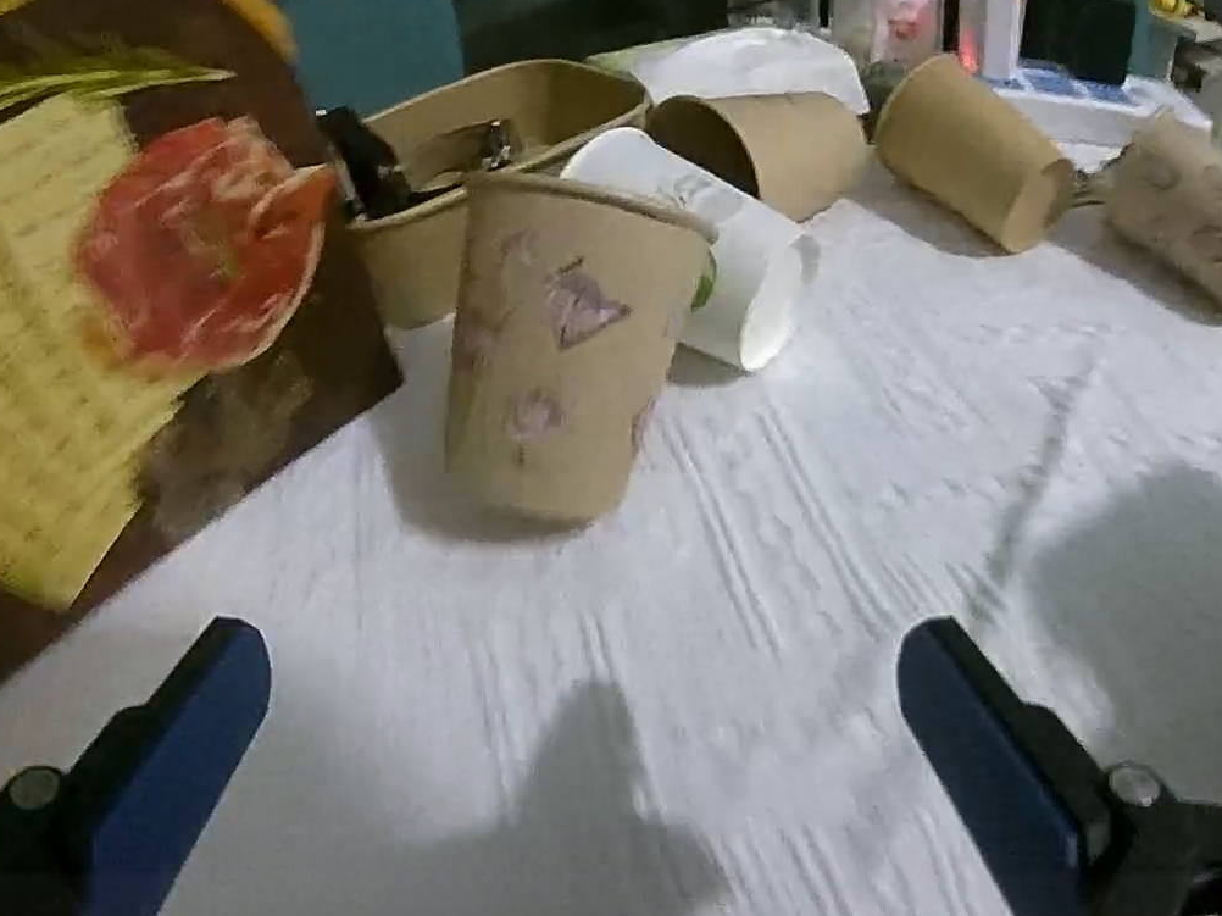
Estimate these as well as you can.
**If the picture were mirrored horizontally, on which side of the patterned brown paper cup at (559, 343) would the plain brown cup at (760, 148) show up, left or right?**
left

**If every pixel's x is replaced by image width minus x, does the plain brown cup at (760, 148) then sit to the left or right of the patterned brown paper cup at (559, 343)?**
left

